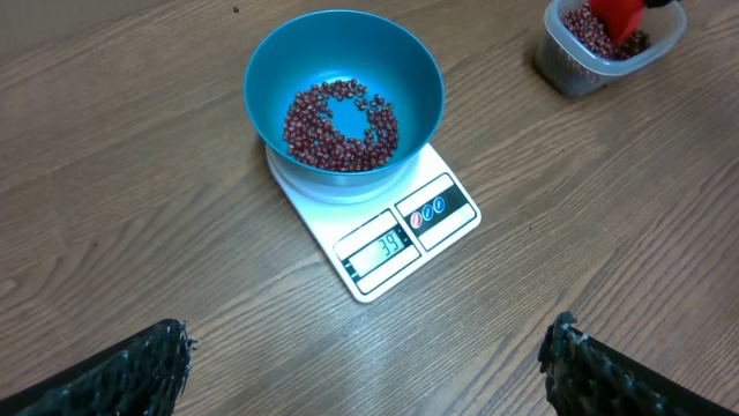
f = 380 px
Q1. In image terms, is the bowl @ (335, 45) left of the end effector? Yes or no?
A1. yes

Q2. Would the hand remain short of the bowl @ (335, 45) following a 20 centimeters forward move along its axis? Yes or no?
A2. yes

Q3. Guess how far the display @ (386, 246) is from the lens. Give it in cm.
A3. 35.2 centimeters

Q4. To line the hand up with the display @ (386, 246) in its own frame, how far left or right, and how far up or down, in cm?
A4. 1.4 centimeters right and 11.4 centimeters down

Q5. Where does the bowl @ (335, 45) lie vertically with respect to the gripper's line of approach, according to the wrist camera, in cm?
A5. 5.5 centimeters up

